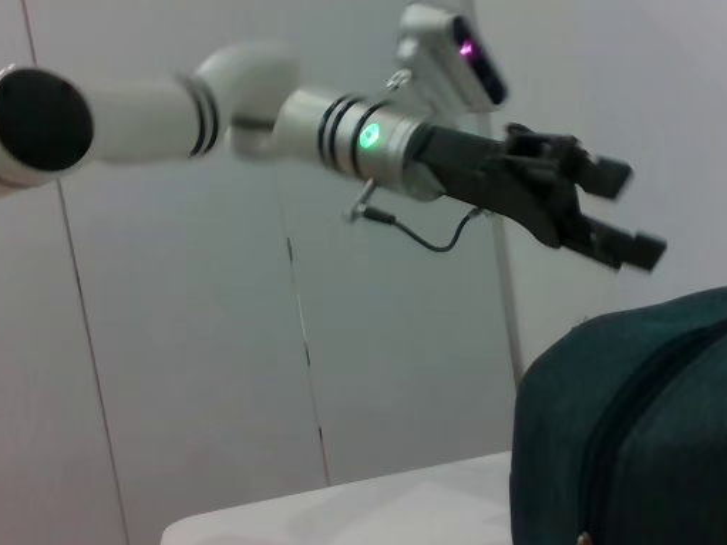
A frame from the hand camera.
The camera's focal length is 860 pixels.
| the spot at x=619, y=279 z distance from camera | 105.6 cm |
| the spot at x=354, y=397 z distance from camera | 150.0 cm |
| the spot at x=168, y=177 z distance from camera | 144.8 cm |
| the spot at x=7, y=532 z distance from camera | 152.5 cm |
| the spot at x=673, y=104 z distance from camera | 86.7 cm |
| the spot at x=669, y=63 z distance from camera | 86.0 cm |
